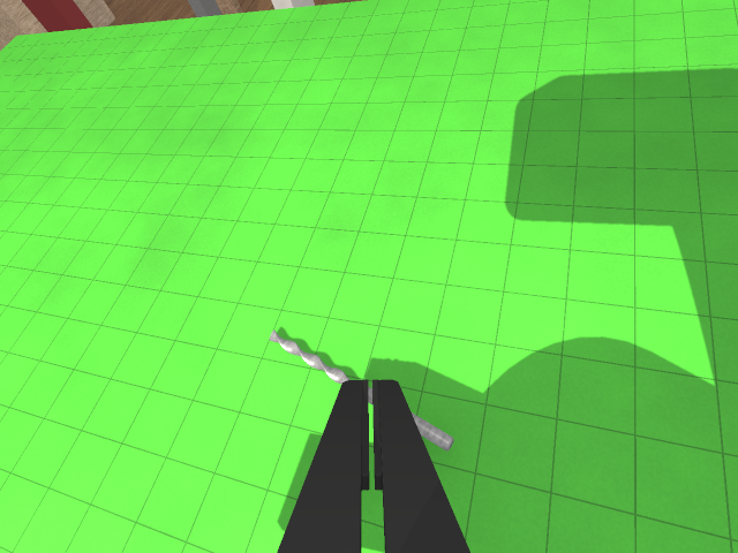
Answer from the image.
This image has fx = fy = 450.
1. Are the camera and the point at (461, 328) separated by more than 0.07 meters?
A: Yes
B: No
A
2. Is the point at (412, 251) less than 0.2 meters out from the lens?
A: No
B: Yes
B
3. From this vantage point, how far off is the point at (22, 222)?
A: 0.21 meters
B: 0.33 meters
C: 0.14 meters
A
